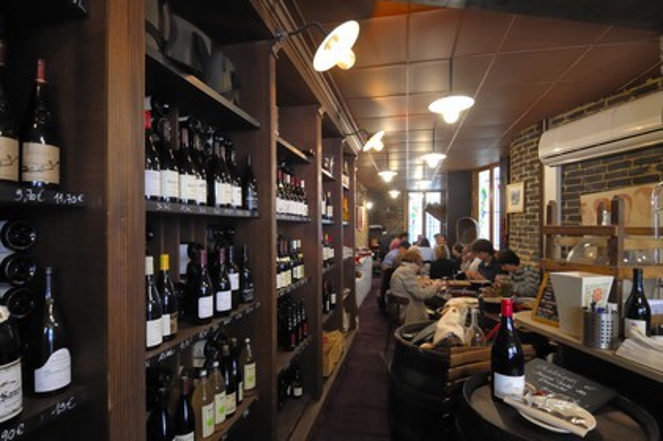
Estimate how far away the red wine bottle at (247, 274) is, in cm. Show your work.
Edges: (246, 246), (247, 302)
Real span ~ 30.2 cm
Span in pixels = sqrt((247 - 246)**2 + (302 - 246)**2) = 56 px
Focal length ~ 330 px
Depth = focal length * real span / span in pixels = 330 * 30.2 / 56 = 178.0 cm
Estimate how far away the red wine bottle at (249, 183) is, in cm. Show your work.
Edges: (249, 155), (251, 210)
Real span ~ 28.9 cm
Span in pixels = sqrt((251 - 249)**2 + (210 - 155)**2) = 55 px
Depth = focal length * real span / span in pixels = 330 * 28.9 / 55 = 173.4 cm
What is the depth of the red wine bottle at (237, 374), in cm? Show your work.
Edges: (233, 337), (241, 402)
Real span ~ 32.6 cm
Span in pixels = sqrt((241 - 233)**2 + (402 - 337)**2) = 65 px
Depth = focal length * real span / span in pixels = 330 * 32.6 / 65 = 165.5 cm
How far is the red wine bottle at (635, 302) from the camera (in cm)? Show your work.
Edges: (637, 267), (637, 333)
Real span ~ 27.9 cm
Span in pixels = 333 - 267 = 66 px
Depth = focal length * real span / span in pixels = 330 * 27.9 / 66 = 139.5 cm
